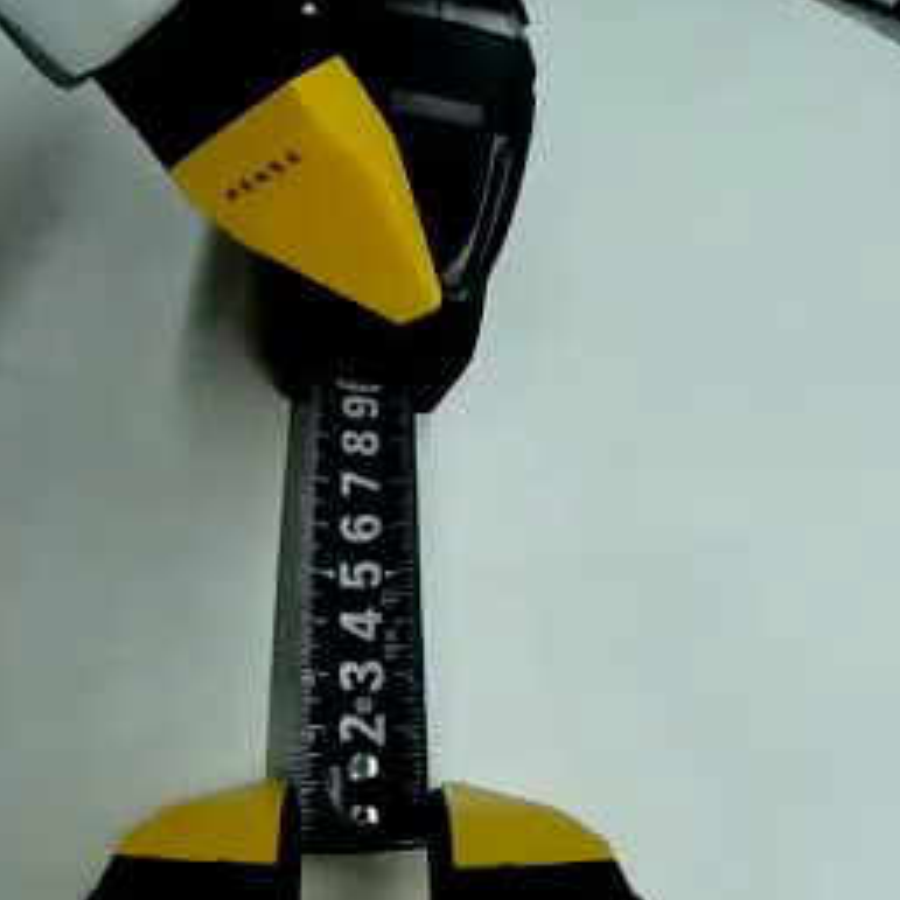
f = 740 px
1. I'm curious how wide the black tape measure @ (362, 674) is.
2.3 cm.
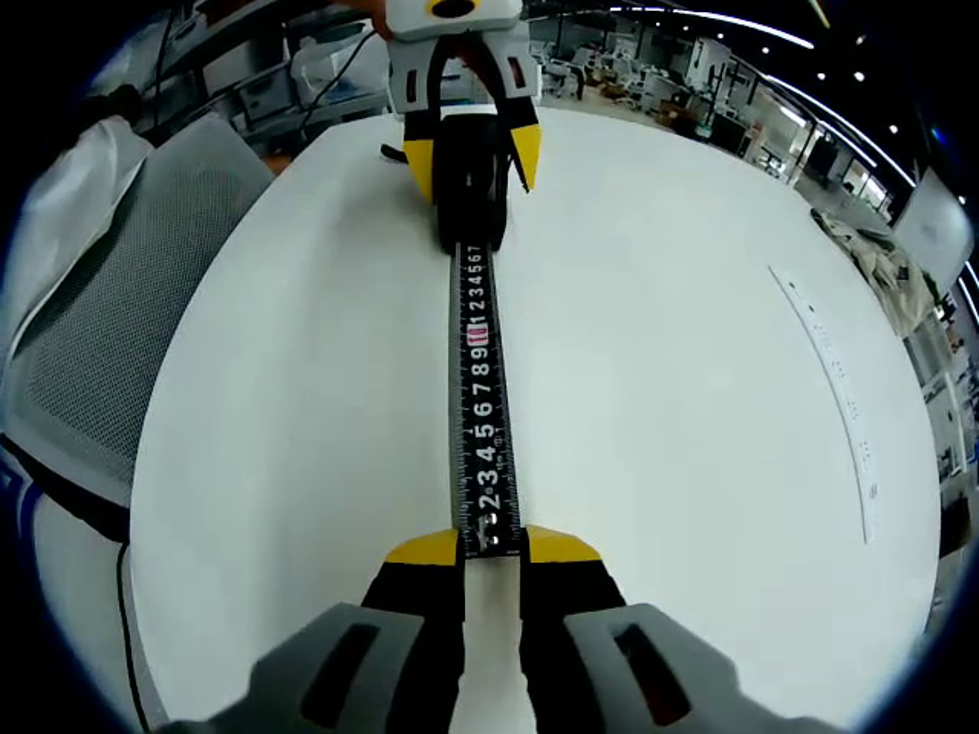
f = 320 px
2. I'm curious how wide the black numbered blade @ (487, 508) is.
2.4 cm.
